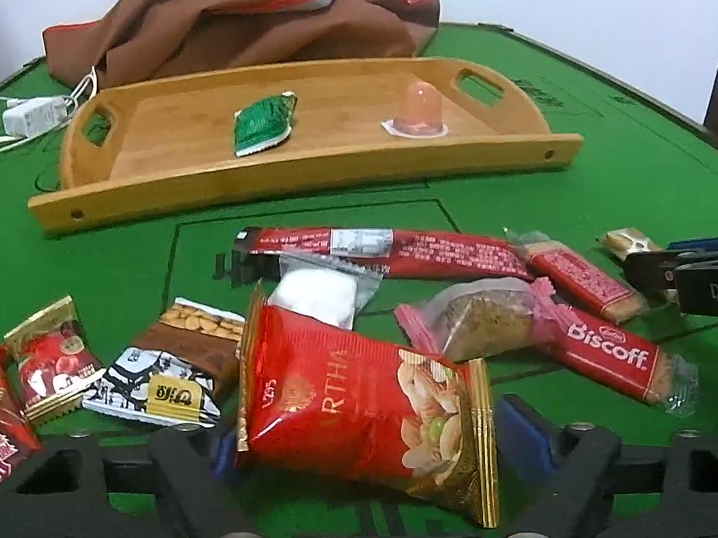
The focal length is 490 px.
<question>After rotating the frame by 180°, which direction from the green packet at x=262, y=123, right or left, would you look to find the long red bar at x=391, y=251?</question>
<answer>left</answer>
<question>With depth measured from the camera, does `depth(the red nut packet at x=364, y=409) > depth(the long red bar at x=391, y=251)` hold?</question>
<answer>no</answer>
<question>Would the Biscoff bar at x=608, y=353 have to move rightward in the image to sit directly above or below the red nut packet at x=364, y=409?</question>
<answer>no</answer>
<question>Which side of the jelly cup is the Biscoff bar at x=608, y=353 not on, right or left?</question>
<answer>left</answer>
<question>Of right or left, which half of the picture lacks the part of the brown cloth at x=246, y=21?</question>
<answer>right</answer>
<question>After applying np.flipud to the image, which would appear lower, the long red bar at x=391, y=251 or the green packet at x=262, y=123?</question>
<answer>the green packet</answer>
